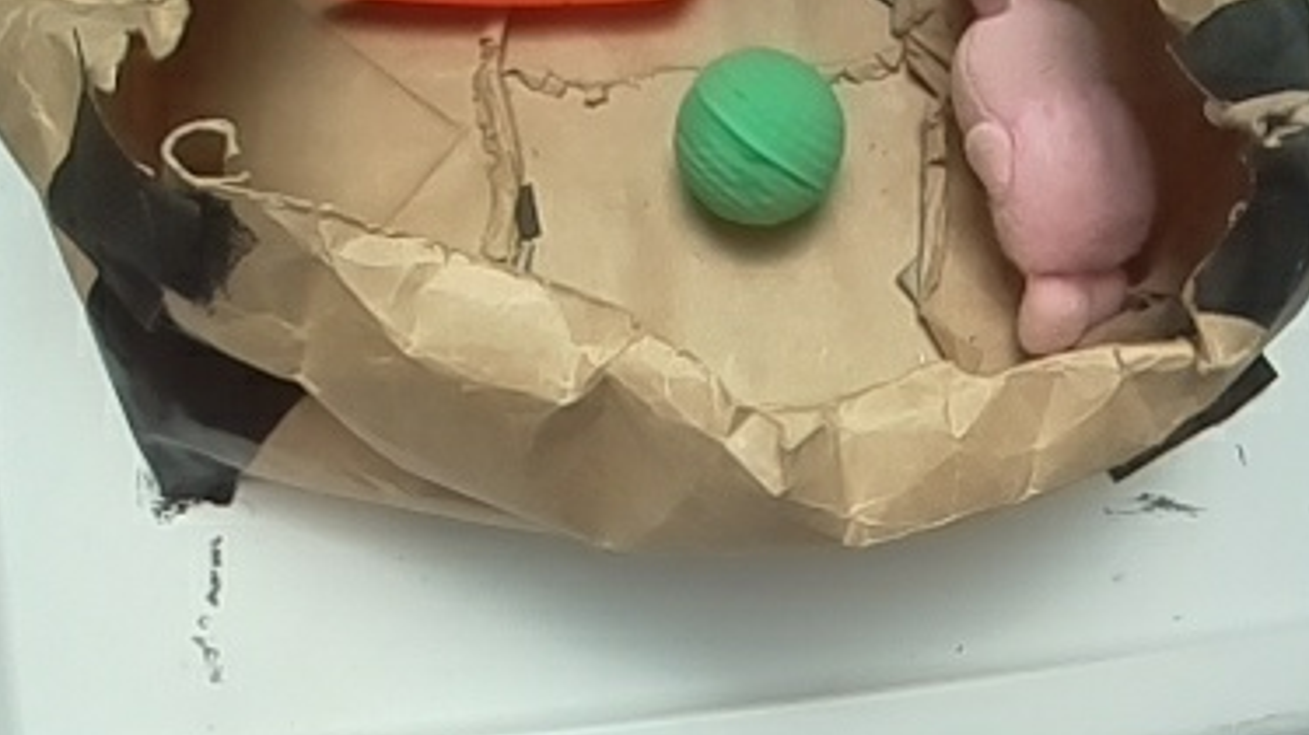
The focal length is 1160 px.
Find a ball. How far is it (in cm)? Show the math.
Location: (761, 120)
Opposite edges: (759, 50), (759, 225)
Size in the image = 225 - 50 = 175 px
Physical size ≈ 4.2 cm
Depth = focal length * physical size / size in the image = 1160 * 4.2 / 175 = 27.8 cm
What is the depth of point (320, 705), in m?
0.29
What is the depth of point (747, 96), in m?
0.28
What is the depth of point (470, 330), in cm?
19.0
